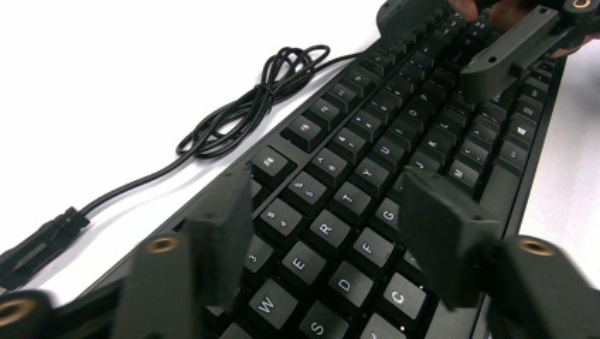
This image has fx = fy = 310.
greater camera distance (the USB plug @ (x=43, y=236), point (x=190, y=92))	point (x=190, y=92)
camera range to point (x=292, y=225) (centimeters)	12.8
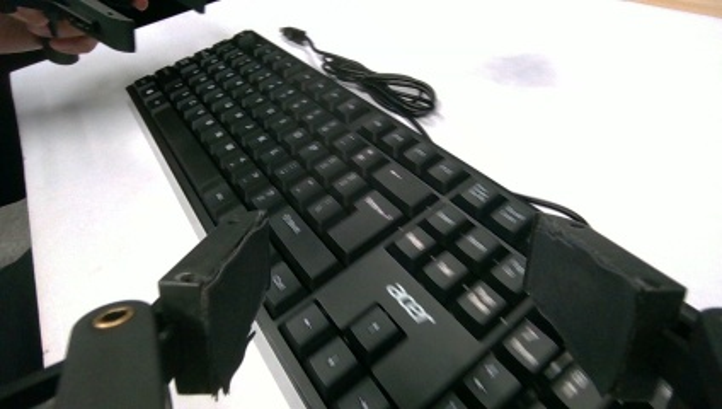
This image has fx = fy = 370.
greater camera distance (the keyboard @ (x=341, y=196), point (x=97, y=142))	point (x=97, y=142)
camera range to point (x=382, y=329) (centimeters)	14.4
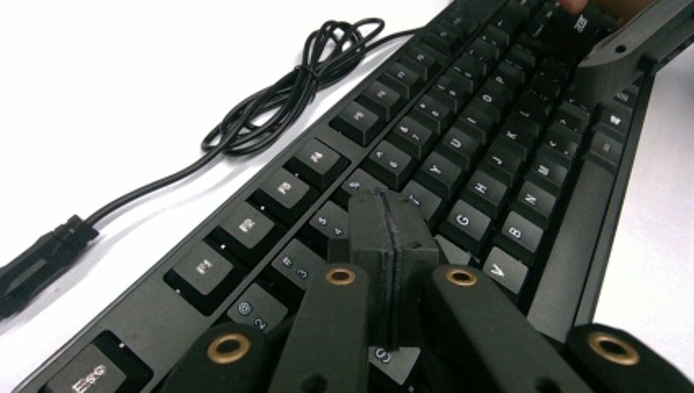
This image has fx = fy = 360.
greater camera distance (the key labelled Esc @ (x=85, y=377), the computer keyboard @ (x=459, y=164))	computer keyboard
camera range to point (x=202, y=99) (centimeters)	17.7
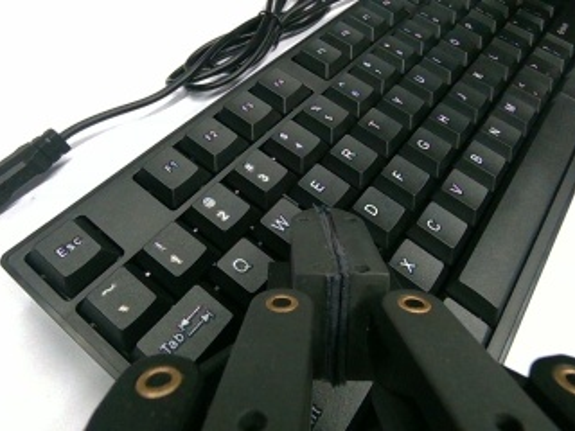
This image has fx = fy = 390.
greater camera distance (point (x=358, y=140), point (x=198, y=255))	point (x=358, y=140)
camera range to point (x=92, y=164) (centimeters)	15.1
